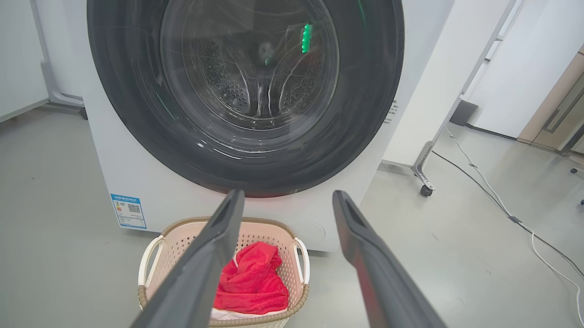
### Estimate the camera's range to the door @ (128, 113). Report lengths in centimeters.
32.2 cm

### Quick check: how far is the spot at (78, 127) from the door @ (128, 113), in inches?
27.6 in

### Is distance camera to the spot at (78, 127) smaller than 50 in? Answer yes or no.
yes

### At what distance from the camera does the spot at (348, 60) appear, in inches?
12.1 in

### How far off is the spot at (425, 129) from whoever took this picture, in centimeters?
96.1 cm

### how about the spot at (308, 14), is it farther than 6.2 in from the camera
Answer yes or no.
yes

